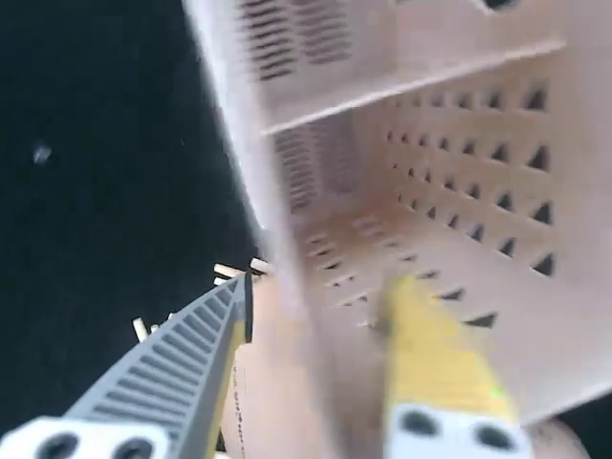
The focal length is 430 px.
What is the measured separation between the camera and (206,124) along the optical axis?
22.3cm

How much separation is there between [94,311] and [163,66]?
130mm

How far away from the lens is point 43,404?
23.2 cm

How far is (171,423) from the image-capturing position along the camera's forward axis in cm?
7.9

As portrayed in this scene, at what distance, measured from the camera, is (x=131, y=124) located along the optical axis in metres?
0.22

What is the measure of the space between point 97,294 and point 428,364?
0.617 ft

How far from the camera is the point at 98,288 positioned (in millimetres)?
227

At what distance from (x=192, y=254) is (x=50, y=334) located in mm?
84

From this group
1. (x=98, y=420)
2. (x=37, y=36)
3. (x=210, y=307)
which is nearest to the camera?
(x=98, y=420)

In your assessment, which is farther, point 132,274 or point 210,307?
point 132,274

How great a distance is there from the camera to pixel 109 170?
0.720 ft

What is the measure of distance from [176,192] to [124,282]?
0.179 feet

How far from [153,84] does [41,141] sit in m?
0.06

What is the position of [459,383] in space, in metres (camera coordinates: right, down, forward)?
(0.033, 0.032, 0.087)

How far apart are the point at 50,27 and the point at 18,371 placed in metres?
0.17

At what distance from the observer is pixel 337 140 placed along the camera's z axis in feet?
0.76

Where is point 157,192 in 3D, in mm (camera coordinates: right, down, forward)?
(-71, -16, 224)

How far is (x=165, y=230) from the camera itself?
0.746ft

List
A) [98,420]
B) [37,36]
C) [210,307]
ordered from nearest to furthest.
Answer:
[98,420], [210,307], [37,36]

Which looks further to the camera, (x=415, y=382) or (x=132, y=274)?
(x=132, y=274)

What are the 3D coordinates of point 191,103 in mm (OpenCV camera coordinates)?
(-52, -61, 221)

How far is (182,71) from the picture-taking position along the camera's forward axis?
0.22 metres

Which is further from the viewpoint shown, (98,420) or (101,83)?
(101,83)
